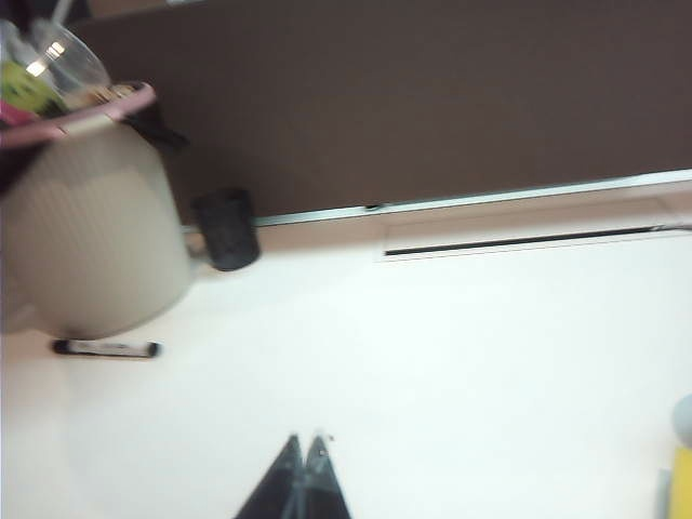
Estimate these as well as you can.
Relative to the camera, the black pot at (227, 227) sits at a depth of 67.2 centimetres.
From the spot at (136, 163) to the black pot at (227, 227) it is 15.1 centimetres.
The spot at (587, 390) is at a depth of 41.0 centimetres.
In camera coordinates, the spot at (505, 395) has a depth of 41.9 centimetres.
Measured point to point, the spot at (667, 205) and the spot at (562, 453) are 45.2 centimetres apart.
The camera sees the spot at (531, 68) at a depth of 63.7 centimetres.
